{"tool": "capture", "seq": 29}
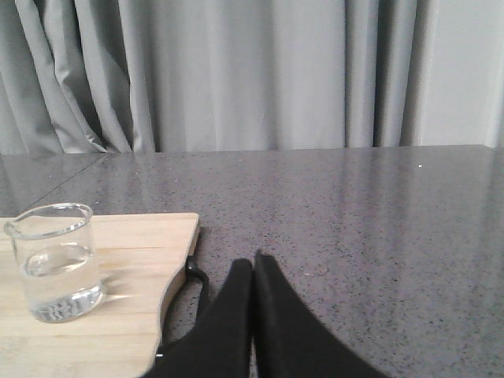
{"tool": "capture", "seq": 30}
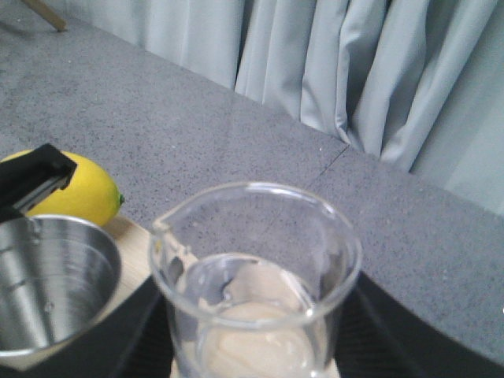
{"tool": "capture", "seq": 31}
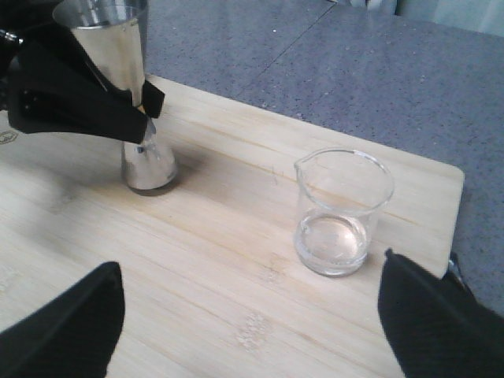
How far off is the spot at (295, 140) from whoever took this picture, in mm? Around 315 millimetres.
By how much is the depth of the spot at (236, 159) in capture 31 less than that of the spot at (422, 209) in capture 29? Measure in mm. 131 millimetres.
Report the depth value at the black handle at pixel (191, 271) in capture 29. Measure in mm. Around 302 millimetres.
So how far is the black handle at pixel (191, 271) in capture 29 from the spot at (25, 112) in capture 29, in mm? Around 540 millimetres.
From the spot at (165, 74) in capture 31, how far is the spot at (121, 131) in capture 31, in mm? Around 213 millimetres.
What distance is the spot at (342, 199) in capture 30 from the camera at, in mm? Around 429 millimetres.
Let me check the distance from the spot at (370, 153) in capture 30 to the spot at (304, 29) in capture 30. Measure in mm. Around 187 millimetres.
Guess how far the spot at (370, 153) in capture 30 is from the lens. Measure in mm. Around 524 millimetres.
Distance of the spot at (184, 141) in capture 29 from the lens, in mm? Around 726 millimetres.
